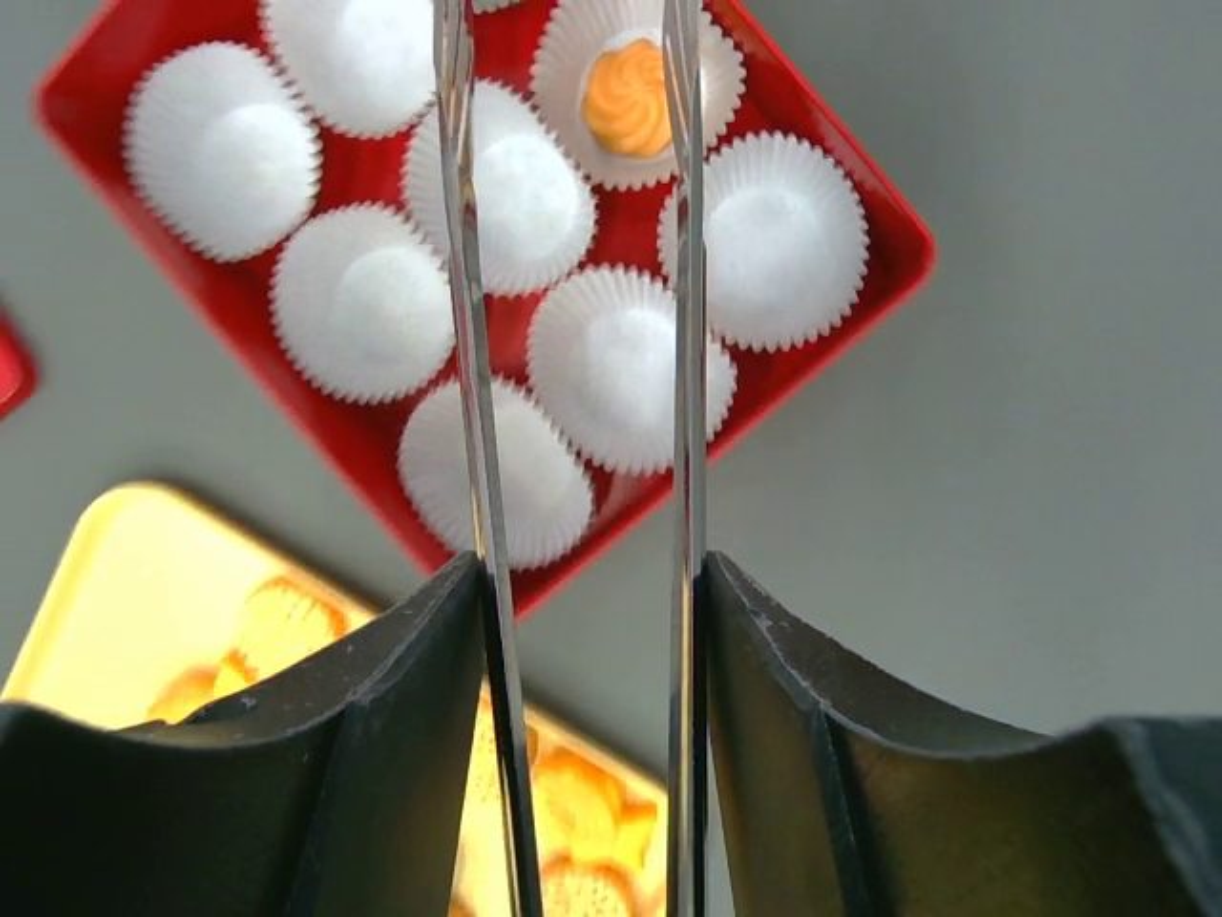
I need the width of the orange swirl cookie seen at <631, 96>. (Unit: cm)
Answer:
2.9cm, roughly.
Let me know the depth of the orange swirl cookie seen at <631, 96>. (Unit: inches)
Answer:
Roughly 10.5in from the viewpoint.
